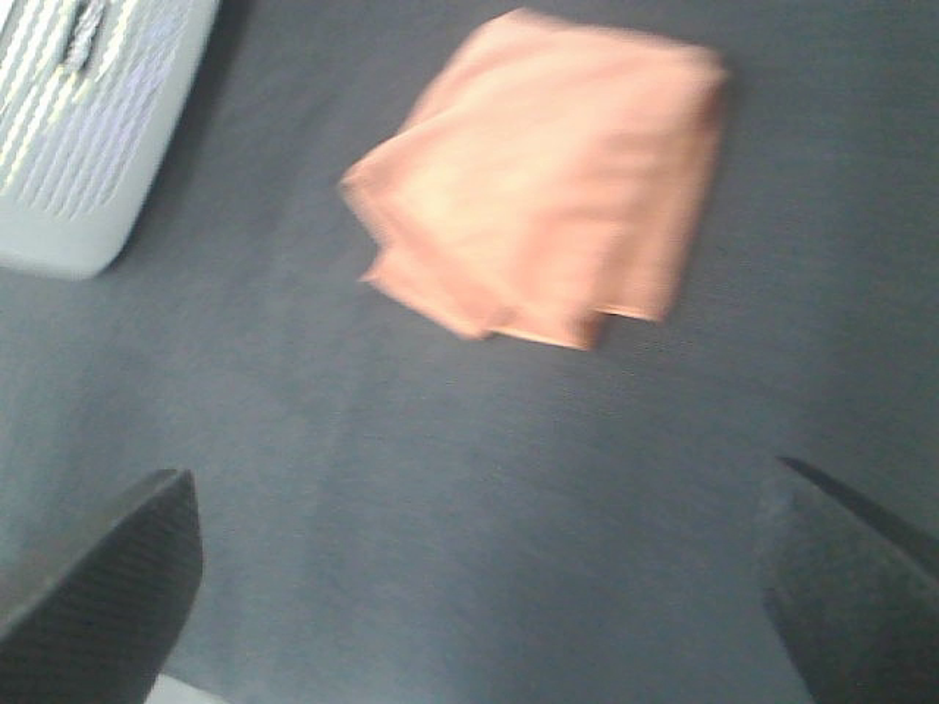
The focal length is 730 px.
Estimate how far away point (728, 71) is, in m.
0.378
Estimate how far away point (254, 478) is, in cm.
43.9
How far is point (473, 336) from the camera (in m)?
0.395
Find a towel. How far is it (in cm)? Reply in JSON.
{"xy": [530, 204], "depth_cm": 37.3}
